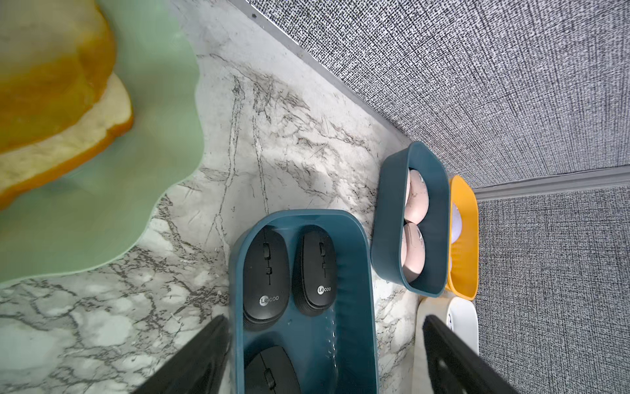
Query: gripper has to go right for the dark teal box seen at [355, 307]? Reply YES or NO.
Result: YES
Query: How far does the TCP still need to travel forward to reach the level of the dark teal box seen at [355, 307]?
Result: 12.6 centimetres
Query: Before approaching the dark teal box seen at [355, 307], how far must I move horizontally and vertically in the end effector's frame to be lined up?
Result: right 4.2 centimetres, down 14.6 centimetres
